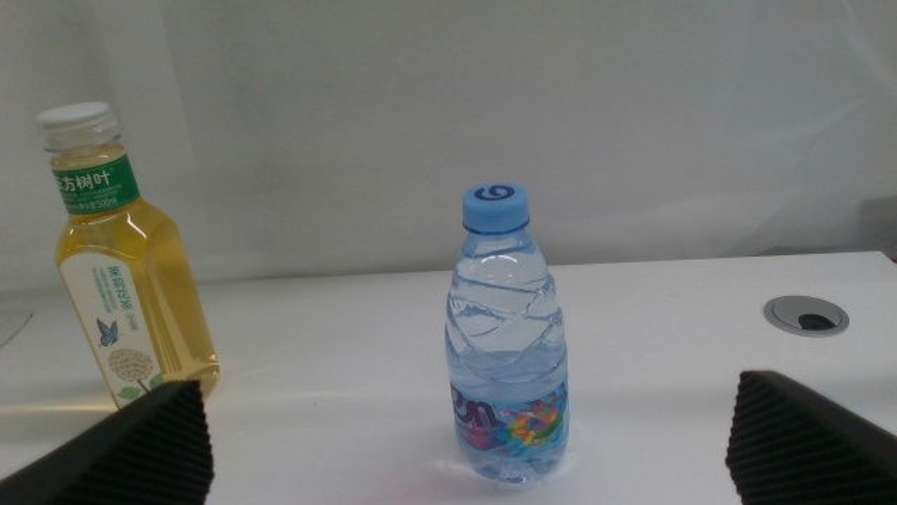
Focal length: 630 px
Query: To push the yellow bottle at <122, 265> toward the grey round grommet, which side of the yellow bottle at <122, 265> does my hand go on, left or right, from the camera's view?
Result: left
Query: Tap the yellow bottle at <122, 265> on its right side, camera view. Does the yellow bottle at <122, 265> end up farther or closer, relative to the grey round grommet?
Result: farther
